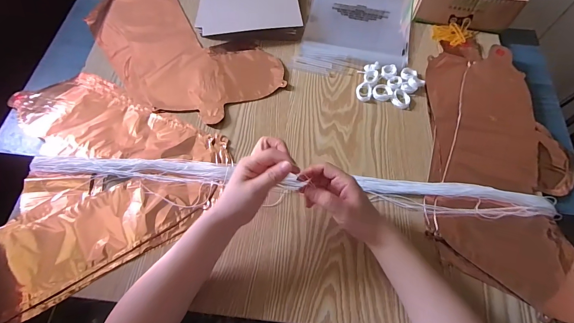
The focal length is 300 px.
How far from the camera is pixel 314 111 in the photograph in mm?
542

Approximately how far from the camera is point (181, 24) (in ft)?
2.099

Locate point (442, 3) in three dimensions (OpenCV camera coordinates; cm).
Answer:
(29.9, -30.4, 59.5)

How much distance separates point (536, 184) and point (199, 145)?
0.548 meters

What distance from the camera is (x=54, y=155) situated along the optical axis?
0.490 meters

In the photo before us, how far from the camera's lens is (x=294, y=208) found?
46.7cm

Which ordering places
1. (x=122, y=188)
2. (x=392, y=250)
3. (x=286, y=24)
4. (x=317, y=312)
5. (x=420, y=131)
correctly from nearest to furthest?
(x=392, y=250), (x=317, y=312), (x=122, y=188), (x=420, y=131), (x=286, y=24)

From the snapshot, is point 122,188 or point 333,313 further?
point 122,188

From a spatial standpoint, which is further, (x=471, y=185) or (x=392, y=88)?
(x=392, y=88)

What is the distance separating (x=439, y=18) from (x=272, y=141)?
1.570ft

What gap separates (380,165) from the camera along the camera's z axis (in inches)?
19.74

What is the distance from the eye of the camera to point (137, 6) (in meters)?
0.668

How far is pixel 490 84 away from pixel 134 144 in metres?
0.639

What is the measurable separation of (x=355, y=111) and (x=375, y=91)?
2.19 inches

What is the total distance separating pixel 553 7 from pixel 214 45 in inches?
34.81

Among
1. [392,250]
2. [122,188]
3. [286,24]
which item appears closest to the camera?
[392,250]

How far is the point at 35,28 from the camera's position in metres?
0.852

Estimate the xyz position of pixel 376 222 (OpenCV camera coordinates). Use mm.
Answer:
(106, 72, 364)

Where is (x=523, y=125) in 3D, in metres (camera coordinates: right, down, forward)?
(0.403, -0.061, 0.530)

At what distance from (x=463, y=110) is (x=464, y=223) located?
0.206 metres

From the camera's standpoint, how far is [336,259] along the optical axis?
0.435m

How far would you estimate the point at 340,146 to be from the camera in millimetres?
514
